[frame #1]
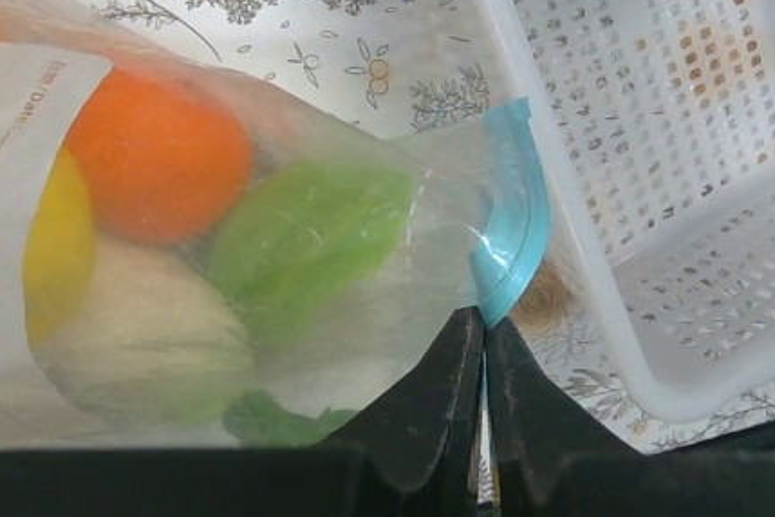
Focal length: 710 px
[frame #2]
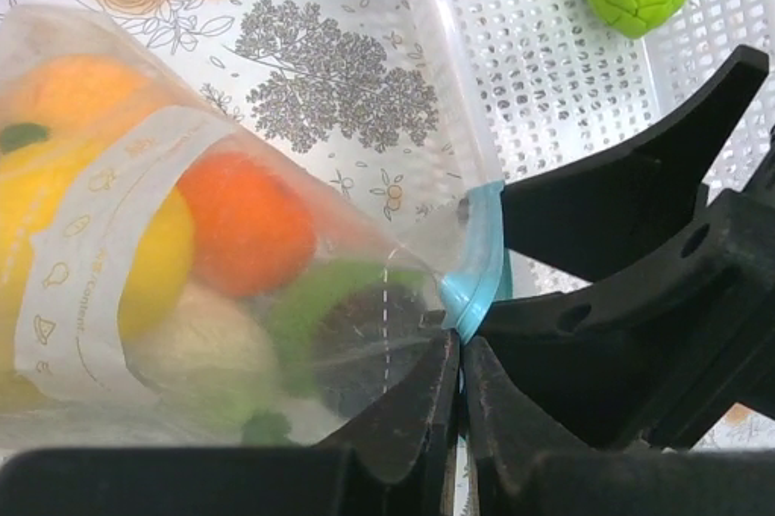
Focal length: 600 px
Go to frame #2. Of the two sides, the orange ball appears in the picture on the left.
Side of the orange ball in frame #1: left.
